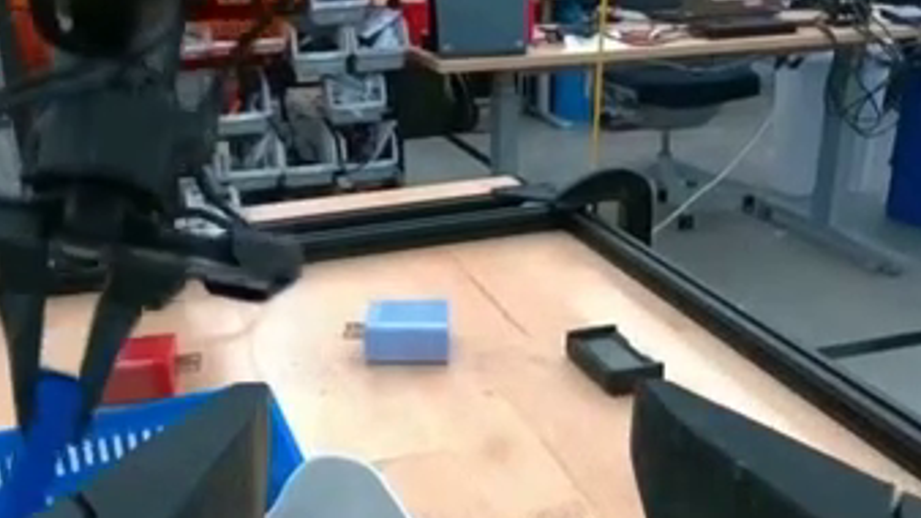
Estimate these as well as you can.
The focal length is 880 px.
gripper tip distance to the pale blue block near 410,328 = 0.444 m
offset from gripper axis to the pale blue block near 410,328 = right by 0.018 m; down by 0.174 m
